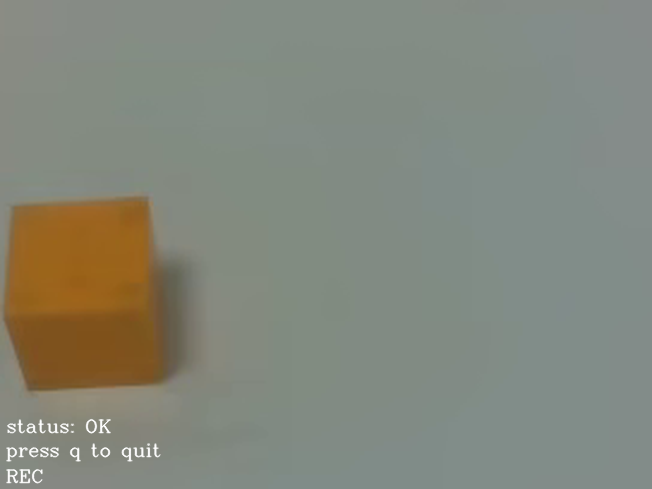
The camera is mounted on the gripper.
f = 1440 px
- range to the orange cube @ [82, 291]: 375 mm
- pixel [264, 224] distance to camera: 444 mm
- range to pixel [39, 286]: 376 mm
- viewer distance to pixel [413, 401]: 402 mm
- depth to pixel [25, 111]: 476 mm
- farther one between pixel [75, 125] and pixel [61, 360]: Pixel [75, 125]
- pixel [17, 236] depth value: 386 mm
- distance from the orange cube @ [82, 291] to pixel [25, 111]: 121 mm
